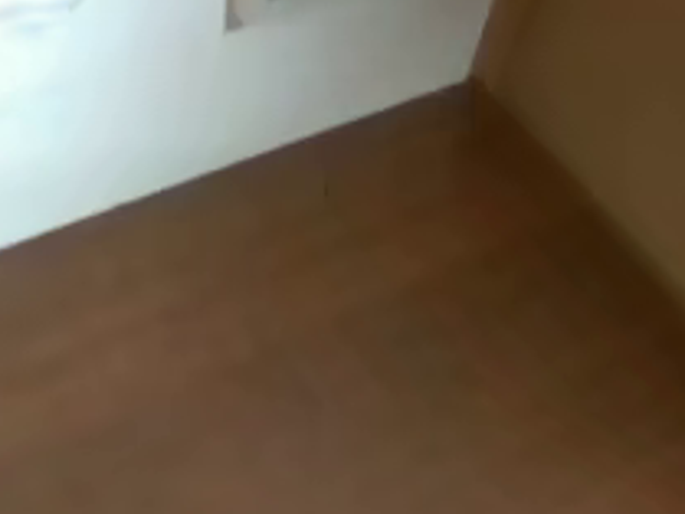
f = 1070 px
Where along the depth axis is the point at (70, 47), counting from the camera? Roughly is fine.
64 cm
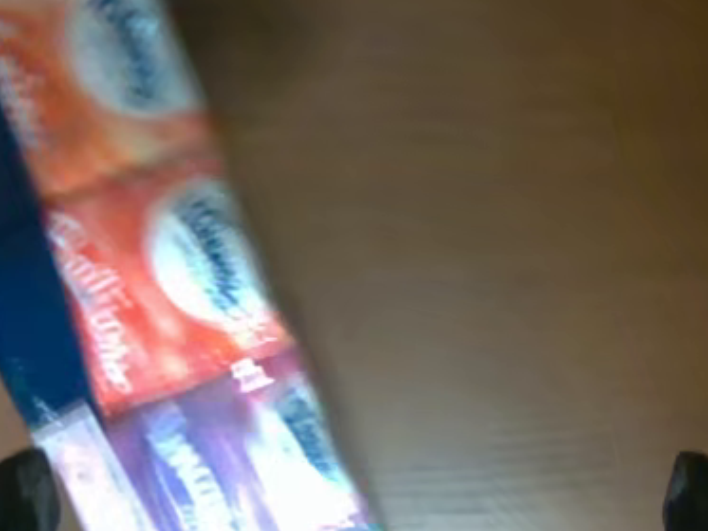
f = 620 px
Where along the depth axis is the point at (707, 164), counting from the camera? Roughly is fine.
23 cm
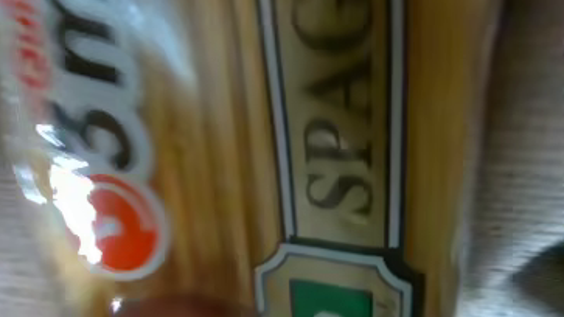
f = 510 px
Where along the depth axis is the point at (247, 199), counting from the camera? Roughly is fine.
7 cm
